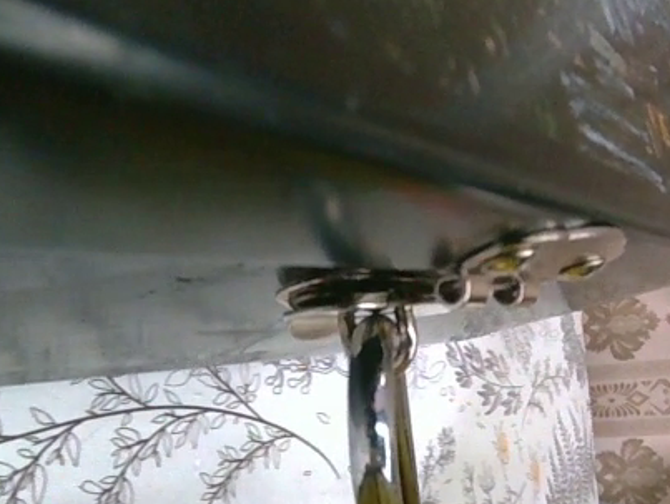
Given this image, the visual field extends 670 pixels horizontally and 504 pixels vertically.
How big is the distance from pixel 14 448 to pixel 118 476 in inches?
1.00

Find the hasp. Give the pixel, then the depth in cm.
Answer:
(448, 281), 7.9 cm

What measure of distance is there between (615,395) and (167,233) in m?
0.60

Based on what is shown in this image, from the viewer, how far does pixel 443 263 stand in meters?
0.07

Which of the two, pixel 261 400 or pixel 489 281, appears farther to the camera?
pixel 261 400

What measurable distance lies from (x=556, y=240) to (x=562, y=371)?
17.26 inches

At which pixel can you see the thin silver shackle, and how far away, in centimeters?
(378,406), 7.1 centimeters

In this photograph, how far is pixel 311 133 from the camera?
0.05 metres

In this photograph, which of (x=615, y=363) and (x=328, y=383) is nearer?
(x=328, y=383)

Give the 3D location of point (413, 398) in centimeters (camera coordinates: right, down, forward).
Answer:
(3.3, 6.2, 26.9)

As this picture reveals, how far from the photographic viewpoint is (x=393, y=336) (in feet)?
0.24

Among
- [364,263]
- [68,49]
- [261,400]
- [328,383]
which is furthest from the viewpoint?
[328,383]

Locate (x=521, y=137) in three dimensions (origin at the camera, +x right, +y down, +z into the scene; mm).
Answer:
(18, -11, 63)

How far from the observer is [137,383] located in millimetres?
157

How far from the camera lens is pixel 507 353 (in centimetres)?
37.5

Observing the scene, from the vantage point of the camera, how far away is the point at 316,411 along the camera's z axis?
0.21 m

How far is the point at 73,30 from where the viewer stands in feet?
0.12

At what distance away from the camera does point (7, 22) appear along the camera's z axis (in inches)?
1.44

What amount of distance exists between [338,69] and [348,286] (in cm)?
3.3
